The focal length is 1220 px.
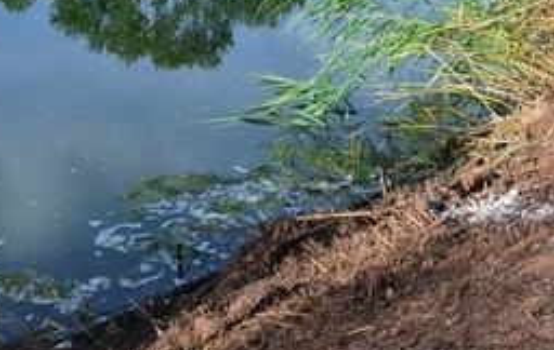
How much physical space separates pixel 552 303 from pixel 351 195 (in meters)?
2.04

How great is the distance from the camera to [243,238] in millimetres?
4726

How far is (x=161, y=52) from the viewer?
687 centimetres

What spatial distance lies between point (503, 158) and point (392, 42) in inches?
38.8

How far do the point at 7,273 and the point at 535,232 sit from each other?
1.98m

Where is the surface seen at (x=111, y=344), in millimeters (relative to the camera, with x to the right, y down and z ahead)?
(-516, 536, 3947)

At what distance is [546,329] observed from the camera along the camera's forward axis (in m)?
2.90

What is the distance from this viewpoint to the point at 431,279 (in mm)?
3540

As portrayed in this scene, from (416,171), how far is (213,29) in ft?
7.88

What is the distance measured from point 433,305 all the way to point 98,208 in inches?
83.3

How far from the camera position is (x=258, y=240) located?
4.53m

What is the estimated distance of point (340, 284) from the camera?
371cm

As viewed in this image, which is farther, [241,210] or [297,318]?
[241,210]

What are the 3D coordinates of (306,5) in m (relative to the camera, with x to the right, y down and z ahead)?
(0.15, -0.87, 6.31)

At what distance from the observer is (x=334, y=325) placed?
10.9 feet

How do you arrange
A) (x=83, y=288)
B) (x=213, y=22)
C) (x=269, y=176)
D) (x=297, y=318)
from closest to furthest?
(x=297, y=318), (x=83, y=288), (x=269, y=176), (x=213, y=22)

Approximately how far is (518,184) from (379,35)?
1.42m

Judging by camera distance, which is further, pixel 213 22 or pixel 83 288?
pixel 213 22

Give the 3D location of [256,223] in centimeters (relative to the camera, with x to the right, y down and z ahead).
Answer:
(-8, 19, 484)

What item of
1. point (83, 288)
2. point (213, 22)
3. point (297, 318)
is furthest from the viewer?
point (213, 22)

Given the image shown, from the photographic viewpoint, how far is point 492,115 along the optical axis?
16.7 feet

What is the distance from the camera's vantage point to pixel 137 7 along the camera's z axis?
7.62m

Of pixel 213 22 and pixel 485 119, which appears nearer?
pixel 485 119
